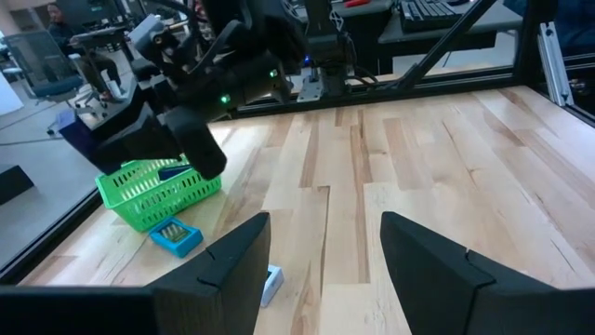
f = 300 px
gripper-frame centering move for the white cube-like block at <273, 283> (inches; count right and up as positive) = [-1.4, -5.2]
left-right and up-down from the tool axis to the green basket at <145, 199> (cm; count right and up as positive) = [-20.3, -10.6]
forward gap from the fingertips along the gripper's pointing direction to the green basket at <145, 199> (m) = 0.239
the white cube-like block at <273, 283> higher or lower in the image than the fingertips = lower
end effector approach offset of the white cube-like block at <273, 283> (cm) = 12.4
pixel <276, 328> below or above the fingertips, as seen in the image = below
